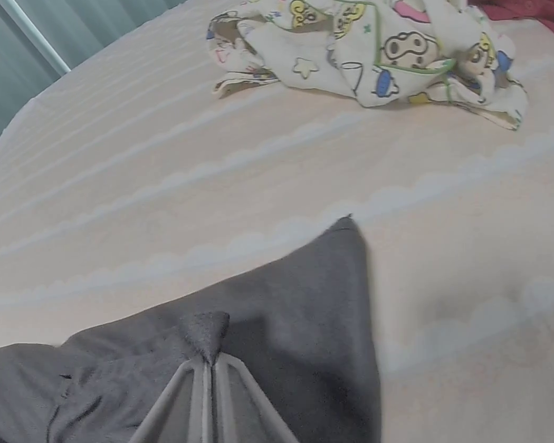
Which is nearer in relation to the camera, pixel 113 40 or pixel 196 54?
pixel 196 54

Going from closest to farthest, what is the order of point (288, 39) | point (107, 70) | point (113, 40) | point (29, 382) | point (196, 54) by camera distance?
point (29, 382) → point (288, 39) → point (196, 54) → point (107, 70) → point (113, 40)

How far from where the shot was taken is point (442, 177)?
0.155 metres

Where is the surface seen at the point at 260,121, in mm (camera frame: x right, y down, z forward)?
(-12, -85, 225)

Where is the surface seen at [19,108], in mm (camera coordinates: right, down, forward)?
(-1534, -718, 1113)

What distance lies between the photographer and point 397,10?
167 millimetres

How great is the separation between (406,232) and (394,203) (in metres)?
0.018

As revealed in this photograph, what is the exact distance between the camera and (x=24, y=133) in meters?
0.546

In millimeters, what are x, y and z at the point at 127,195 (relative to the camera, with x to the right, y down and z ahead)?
(-133, -24, 220)

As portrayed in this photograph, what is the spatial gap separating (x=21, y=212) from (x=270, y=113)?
364 millimetres

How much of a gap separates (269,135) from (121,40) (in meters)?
0.997

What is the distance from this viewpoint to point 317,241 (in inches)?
5.14

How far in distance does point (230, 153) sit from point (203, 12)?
0.583 metres

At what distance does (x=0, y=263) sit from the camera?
0.743 ft

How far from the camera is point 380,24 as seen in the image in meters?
0.173

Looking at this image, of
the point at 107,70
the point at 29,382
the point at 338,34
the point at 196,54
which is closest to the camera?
the point at 29,382

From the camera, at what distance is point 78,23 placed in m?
0.921

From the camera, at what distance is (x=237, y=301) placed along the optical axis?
12.2cm

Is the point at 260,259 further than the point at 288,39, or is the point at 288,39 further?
the point at 288,39

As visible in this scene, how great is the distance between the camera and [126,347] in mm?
122

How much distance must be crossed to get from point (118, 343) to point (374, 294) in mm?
134

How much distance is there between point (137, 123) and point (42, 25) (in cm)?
140.8

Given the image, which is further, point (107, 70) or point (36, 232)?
point (107, 70)
